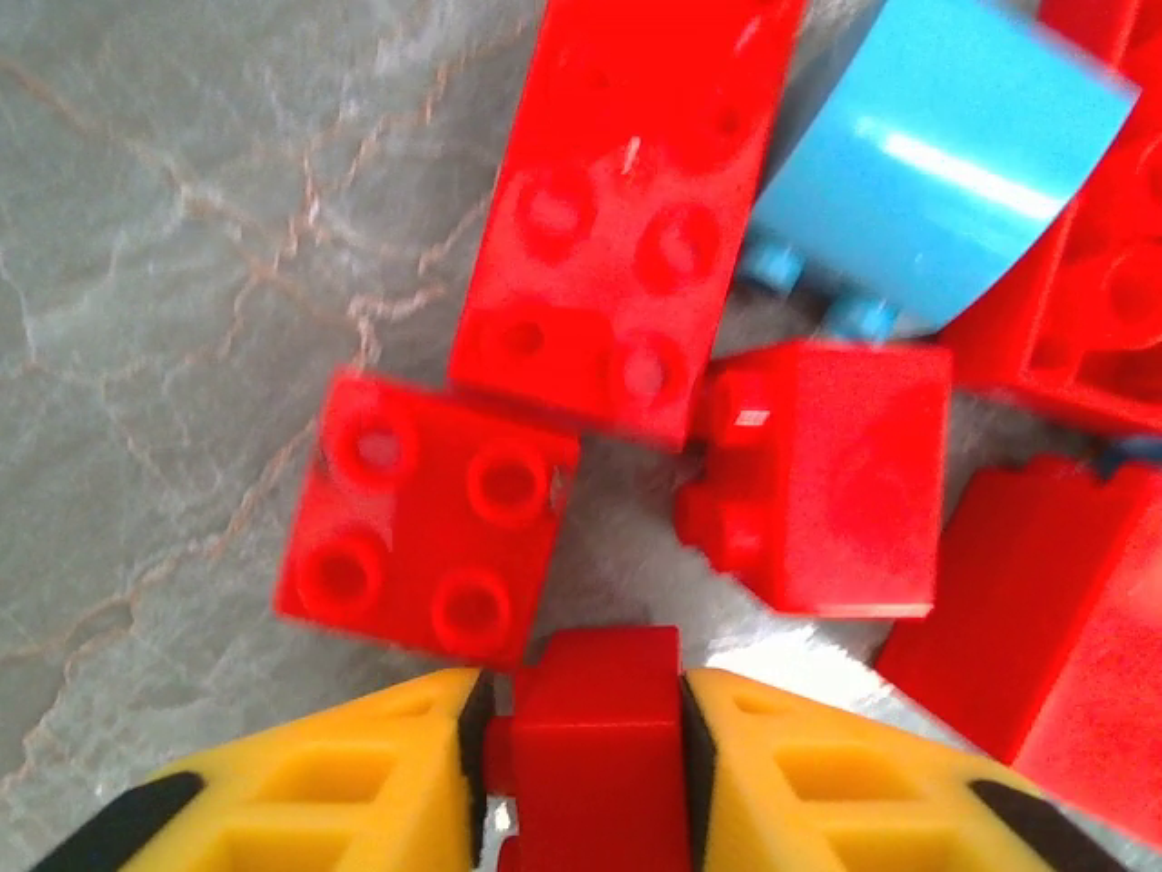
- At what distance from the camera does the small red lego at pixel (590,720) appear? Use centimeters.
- 8 centimeters
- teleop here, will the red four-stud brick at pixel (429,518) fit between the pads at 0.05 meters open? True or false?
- True
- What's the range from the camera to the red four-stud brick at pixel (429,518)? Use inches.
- 3 inches
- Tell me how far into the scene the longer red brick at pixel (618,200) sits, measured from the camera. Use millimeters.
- 87 millimeters
